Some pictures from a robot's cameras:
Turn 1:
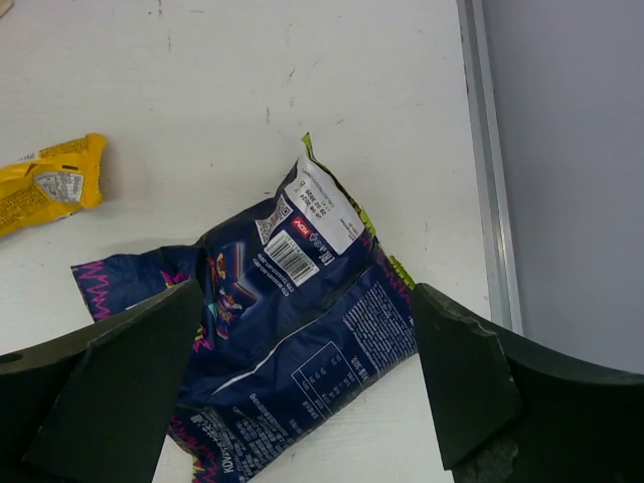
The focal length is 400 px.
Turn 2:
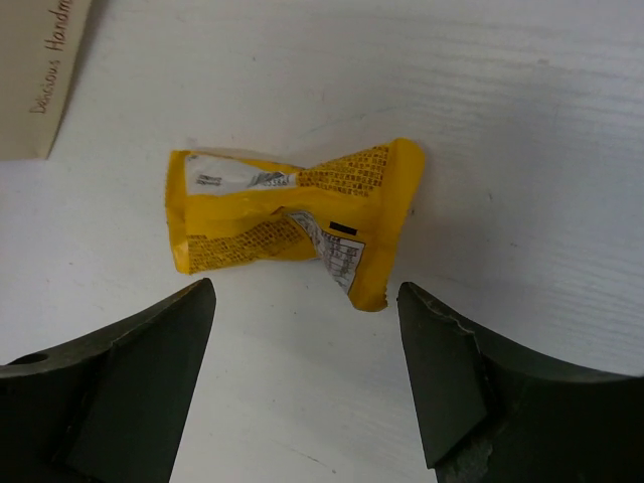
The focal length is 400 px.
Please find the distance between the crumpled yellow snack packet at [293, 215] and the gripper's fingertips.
3 centimetres
